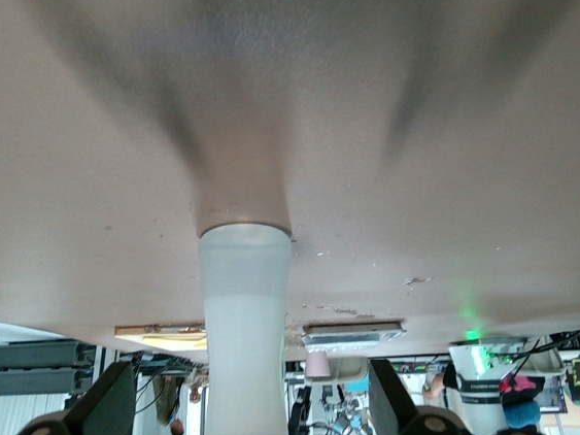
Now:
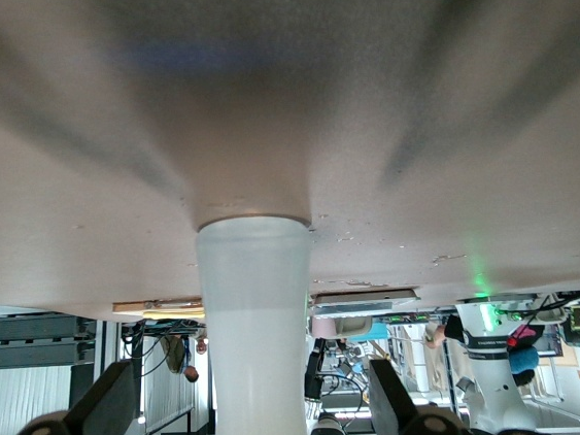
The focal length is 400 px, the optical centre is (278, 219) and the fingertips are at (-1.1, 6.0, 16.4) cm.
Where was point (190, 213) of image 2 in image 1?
[195, 219]
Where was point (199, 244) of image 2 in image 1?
[201, 248]
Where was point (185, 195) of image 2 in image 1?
[193, 199]
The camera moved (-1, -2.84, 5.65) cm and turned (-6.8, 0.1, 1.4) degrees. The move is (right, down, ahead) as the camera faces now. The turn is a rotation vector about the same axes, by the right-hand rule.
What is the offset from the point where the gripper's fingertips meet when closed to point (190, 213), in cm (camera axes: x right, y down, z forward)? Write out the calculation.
Same point in image 1: (195, 219)
Lens distortion: small
Without the rotation = (195, 219) rotated by (6.8, -0.1, -1.4) degrees = (193, 173)
Parallax in y = 173 - 213 = -40 px
Pixels from centre = 173 - 219 = -46 px
Depth = (focal length × move down - pixels from centre × move ahead) / parallax = (400 × (-2.84) - (-46) × 5.65) / (-40) = (-1136 - (-259.9)) / (-40) = -876.1 / (-40) = 21.9 cm
Right of the camera = (x - centre x) × depth / focal length = (190 - 278) × 21.9 / 400 = -4.8 cm
Down from the camera = (y - centre y) × depth / focal length = (213 - 219) × 21.9 / 400 = -0.3 cm
Offset = (right, down, depth) - fingertips = (-4.8, -0.3, 21.9) - (-1.1, 6.0, 16.4) = (-3.7, -6.3, 5.5) cm
Between the fingers? no
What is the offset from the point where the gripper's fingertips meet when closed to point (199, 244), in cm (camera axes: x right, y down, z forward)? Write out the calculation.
Same point in image 1: (201, 248)
Lens distortion: small
Without the rotation = (201, 248) rotated by (6.8, -0.1, -1.4) degrees = (201, 202)
Parallax in y = 202 - 244 = -42 px
Pixels from centre = 202 - 219 = -17 px
Depth = (focal length × move down - pixels from centre × move ahead) / parallax = (400 × (-2.84) - (-17) × 5.65) / (-42) = (-1136 - (-96.05)) / (-42) = -1039.95 / (-42) = 24.8 cm
Right of the camera = (x - centre x) × depth / focal length = (199 - 278) × 24.8 / 400 = -4.9 cm
Down from the camera = (y - centre y) × depth / focal length = (244 - 219) × 24.8 / 400 = 1.6 cm
Offset = (right, down, depth) - fingertips = (-4.9, 1.6, 24.8) - (-1.1, 6.0, 16.4) = (-3.8, -4.4, 8.4) cm
Between the fingers? no
